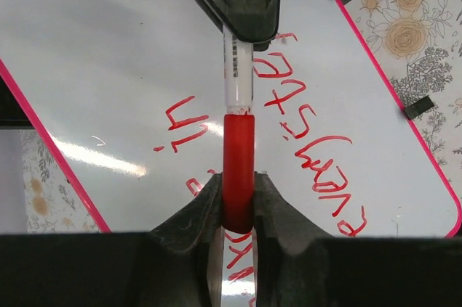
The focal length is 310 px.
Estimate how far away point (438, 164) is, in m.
0.358
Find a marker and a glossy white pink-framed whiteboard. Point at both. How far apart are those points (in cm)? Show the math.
Marker: at (238, 149), depth ≈ 11.2 cm
Glossy white pink-framed whiteboard: at (99, 38), depth ≈ 24.7 cm
Difference in the image plane ≈ 14.2 cm
Depth difference = 24.7 - 11.2 = 13.5 cm
Total distance = sqrt(difference in the image plane^2 + depth difference^2) = sqrt(14.2^2 + 13.5^2) = 19.6 cm
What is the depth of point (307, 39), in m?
0.304
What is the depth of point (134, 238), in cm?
3.5
